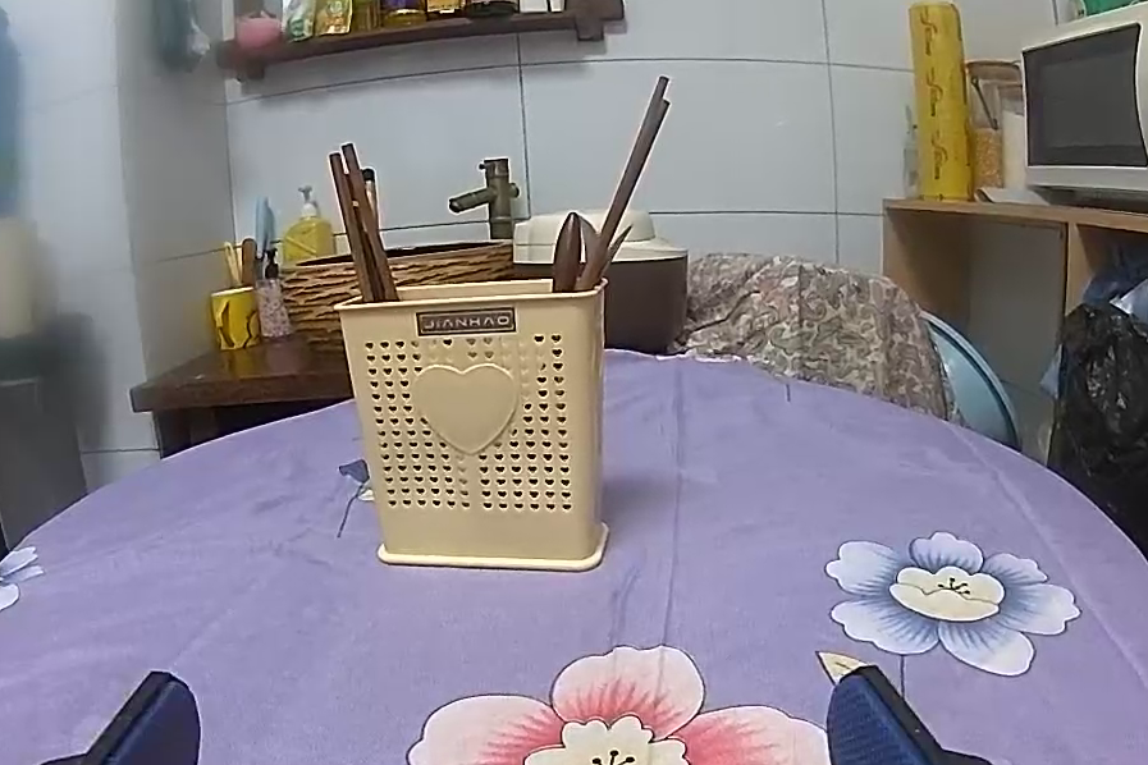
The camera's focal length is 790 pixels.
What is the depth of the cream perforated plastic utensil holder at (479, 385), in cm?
44.1
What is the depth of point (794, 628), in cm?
35.9
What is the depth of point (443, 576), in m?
0.444
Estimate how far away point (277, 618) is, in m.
0.404
